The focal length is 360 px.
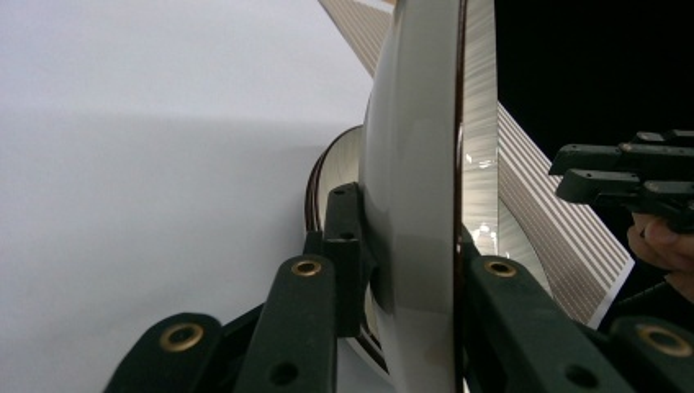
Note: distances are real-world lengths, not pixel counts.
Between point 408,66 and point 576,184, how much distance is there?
20.6 centimetres

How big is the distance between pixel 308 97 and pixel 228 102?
0.07m

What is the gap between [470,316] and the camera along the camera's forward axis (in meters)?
0.07

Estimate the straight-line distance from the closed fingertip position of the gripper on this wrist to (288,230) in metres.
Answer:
0.10

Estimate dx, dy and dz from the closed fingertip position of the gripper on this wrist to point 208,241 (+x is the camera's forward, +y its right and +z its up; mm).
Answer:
(58, -77, -14)

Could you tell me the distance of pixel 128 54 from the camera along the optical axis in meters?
0.21

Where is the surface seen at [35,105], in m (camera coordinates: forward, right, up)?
(0.164, -0.145, 0.042)

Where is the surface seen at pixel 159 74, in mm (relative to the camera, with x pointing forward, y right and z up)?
(217, -115, 75)

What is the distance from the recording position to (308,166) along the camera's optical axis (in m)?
0.24

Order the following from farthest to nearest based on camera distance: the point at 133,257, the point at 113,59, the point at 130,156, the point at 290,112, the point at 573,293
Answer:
1. the point at 573,293
2. the point at 290,112
3. the point at 113,59
4. the point at 130,156
5. the point at 133,257

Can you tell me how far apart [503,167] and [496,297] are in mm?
389

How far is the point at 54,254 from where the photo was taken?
0.13 meters

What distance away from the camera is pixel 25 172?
5.71 inches

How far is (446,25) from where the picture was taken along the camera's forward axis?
0.227 ft

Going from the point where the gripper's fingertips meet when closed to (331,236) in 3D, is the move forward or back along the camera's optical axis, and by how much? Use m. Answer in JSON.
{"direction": "back", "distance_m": 0.030}

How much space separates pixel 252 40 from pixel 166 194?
17.6 cm

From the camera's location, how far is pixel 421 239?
71mm

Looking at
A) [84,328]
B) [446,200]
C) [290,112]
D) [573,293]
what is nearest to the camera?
[446,200]

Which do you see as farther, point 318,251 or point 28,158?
point 28,158

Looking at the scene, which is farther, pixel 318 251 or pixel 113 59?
pixel 113 59

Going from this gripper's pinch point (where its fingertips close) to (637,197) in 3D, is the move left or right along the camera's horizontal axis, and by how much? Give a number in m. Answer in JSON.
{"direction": "right", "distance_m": 0.172}

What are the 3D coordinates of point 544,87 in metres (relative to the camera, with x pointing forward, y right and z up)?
(0.706, 0.394, 0.219)

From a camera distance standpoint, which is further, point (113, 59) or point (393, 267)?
point (113, 59)

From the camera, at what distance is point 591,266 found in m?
0.39

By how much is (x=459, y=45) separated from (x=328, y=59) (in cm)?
29.6

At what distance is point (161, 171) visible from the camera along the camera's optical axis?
179mm

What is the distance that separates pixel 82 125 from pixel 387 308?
0.574 ft
